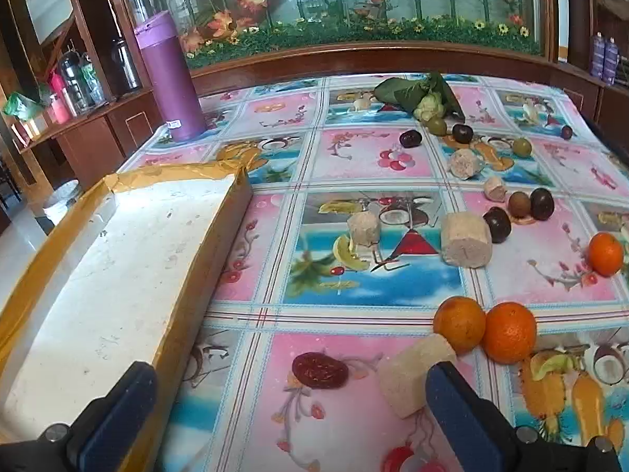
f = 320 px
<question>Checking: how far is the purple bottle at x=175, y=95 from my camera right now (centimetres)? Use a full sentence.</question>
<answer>The distance from the camera to the purple bottle at x=175, y=95 is 42.6 cm.</answer>
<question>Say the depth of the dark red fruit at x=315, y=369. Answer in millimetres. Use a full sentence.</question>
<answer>The dark red fruit at x=315, y=369 appears at a camera distance of 165 mm.</answer>
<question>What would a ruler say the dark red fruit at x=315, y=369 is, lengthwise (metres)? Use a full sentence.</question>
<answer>The true length of the dark red fruit at x=315, y=369, not its pixel size, is 0.030 m.</answer>
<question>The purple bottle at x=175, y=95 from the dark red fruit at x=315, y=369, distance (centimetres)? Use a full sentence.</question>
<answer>The dark red fruit at x=315, y=369 lies at a distance from the purple bottle at x=175, y=95 of about 46.0 cm.</answer>
